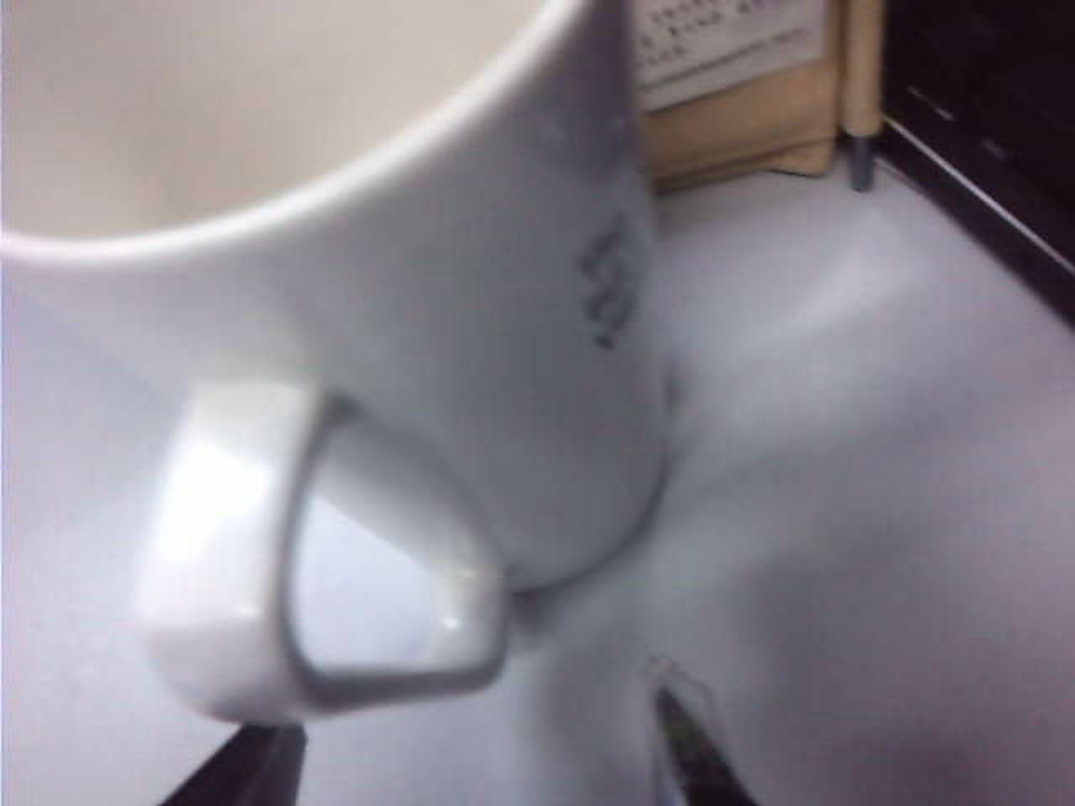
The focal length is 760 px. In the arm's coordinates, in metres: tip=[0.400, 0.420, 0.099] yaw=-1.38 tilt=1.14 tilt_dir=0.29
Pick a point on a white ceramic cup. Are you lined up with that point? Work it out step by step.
White ceramic cup: pixel (405, 334)
Going straight down, the gripper lands at: (572, 776)
Offset right in the picture ≈ 0.001 m
Offset up in the picture ≈ 0.027 m
Picture right, in the arm's axes = (cos(yaw), sin(yaw)) = (cos(-1.38), sin(-1.38)) = (0.190, -0.982)
Picture up, in the arm's axes = (-sin(yaw), cos(yaw)) = (0.982, 0.190)
Move = offset right * picture right + offset up * picture up = 0.001 * (0.190, -0.982) + 0.027 * (0.982, 0.190) = (0.027, 0.004) m
Goal = tip + move = (0.400, 0.420) + (0.027, 0.004) = (0.427, 0.424) m
Distance to move = sqrt(0.027^2 + 0.004^2) = 0.027 m
Lined up (within 0.02 m)? 0.027 >= 0.02, so no
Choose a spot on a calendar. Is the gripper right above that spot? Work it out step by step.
Calendar: pixel (696, 46)
Going straight down, the gripper lands at: (572, 776)
Offset right in the picture ≈ 0.038 m
Offset up in the picture ≈ 0.149 m
Picture right, in the arm's axes = (cos(yaw), sin(yaw)) = (cos(-1.38), sin(-1.38)) = (0.190, -0.982)
Picture up, in the arm's axes = (-sin(yaw), cos(yaw)) = (0.982, 0.190)
Move = offset right * picture right + offset up * picture up = 0.038 * (0.190, -0.982) + 0.149 * (0.982, 0.190) = (0.154, -0.009) m
Goal = tip + move = (0.400, 0.420) + (0.154, -0.009) = (0.554, 0.411) m
Distance to move = sqrt(0.154^2 + (-0.009)^2) = 0.154 m
Lined up (within 0.02 m)? 0.154 >= 0.02, so no
